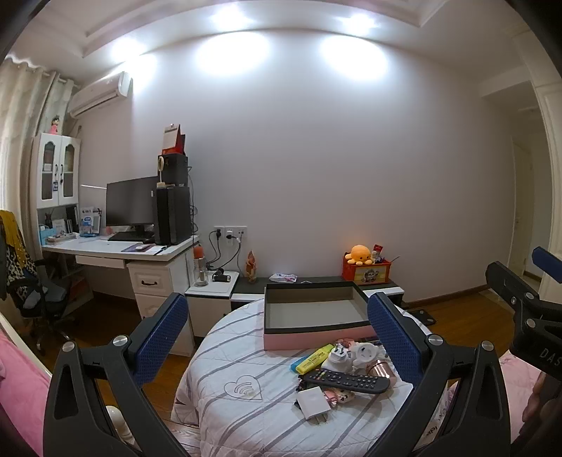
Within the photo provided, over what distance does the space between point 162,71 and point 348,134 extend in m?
1.71

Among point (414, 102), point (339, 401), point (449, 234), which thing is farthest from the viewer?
point (449, 234)

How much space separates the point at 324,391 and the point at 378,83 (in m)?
2.04

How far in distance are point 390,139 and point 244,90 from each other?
1.21 m

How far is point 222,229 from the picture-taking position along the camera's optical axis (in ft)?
5.13

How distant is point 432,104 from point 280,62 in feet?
4.82

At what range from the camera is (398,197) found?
1539 millimetres

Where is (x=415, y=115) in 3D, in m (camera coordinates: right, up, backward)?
(1.232, 1.022, -1.419)

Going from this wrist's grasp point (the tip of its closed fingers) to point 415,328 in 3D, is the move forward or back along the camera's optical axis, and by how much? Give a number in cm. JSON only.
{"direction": "back", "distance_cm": 6.0}

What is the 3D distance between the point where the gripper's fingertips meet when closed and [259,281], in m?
1.46

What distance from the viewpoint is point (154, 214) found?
120.1cm

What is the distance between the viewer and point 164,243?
1236mm

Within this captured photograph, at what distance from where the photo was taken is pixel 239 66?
1361mm

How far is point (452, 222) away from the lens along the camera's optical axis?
5.154 ft

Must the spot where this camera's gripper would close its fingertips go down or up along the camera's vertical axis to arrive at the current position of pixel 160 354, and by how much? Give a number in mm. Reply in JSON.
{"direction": "down", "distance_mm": 19}

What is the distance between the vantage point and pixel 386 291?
4.234 ft

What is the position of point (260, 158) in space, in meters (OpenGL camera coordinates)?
(-0.107, 0.518, -1.489)

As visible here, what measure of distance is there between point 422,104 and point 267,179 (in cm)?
162.5

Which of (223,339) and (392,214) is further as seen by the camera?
(392,214)

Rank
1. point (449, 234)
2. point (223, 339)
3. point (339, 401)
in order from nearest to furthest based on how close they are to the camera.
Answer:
point (339, 401), point (223, 339), point (449, 234)

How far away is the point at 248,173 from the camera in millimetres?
1507

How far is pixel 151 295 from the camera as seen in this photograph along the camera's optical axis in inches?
42.57

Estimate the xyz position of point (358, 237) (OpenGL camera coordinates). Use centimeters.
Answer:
(64.2, -4.8, -159.1)

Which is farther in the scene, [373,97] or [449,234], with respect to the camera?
[449,234]

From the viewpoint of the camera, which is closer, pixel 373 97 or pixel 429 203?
pixel 373 97

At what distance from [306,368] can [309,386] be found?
0.04 meters

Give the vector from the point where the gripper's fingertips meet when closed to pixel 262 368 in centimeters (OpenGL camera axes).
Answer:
(-2.5, -23.1, -22.9)
